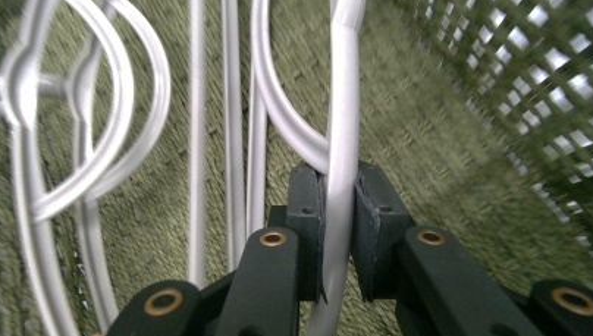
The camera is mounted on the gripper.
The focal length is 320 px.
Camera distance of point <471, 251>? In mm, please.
167 millimeters

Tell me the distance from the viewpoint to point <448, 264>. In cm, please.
6.2 centimeters

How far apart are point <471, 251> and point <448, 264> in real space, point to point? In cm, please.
12.5 centimeters

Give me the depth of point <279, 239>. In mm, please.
74 millimeters

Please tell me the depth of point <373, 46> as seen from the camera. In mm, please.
195 millimeters

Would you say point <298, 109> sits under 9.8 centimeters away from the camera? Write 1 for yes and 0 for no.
0

